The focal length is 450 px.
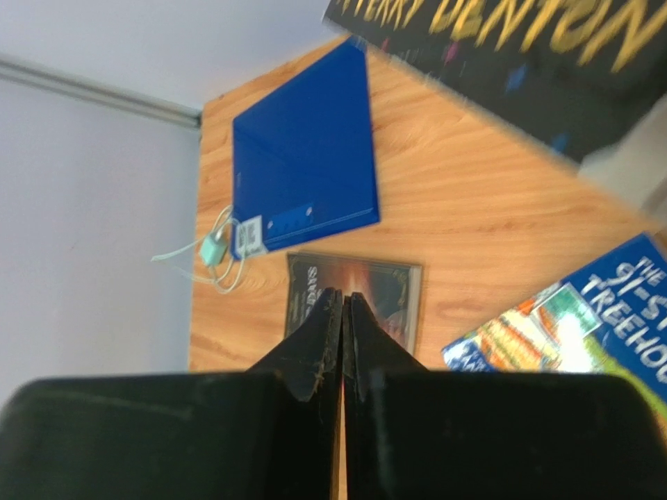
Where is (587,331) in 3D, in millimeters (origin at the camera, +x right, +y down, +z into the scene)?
(189, 61, 325)

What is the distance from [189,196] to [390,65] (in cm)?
54.2

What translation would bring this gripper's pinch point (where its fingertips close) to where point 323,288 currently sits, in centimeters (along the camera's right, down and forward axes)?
(-1.6, 3.2, 41.4)

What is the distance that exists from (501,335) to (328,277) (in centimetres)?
23.8

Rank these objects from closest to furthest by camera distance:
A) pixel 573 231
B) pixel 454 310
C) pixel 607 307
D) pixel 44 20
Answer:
pixel 607 307
pixel 573 231
pixel 454 310
pixel 44 20

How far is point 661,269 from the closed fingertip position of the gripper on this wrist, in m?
0.26

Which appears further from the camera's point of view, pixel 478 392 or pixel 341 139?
pixel 341 139

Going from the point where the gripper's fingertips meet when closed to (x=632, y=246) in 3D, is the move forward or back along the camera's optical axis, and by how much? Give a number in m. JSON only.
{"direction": "forward", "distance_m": 0.158}

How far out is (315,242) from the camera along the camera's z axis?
0.60 meters

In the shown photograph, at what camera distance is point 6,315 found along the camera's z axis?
72.6 centimetres

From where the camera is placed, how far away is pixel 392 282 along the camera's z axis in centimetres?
47.8

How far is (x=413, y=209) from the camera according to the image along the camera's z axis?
1.581 feet

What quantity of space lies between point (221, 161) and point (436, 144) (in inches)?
17.95

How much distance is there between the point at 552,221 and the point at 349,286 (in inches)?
9.39

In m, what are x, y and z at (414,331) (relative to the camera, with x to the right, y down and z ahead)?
(0.085, 0.086, 0.468)

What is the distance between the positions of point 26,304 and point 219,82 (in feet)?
1.60

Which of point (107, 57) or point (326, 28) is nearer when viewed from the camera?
point (326, 28)

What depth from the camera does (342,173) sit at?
0.56 meters

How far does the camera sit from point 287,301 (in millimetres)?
615

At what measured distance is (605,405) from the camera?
3.2 cm

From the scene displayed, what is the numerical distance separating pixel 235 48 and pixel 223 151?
0.19 m

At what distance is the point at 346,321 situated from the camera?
0.11 meters

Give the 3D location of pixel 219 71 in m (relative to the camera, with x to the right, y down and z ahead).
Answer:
(-0.186, -0.291, 0.733)

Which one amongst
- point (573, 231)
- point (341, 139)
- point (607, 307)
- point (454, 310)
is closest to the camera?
point (607, 307)

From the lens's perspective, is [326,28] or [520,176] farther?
[326,28]

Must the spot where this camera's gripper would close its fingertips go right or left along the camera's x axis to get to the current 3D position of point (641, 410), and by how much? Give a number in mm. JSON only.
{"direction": "right", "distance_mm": 19}

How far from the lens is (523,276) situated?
0.39 m
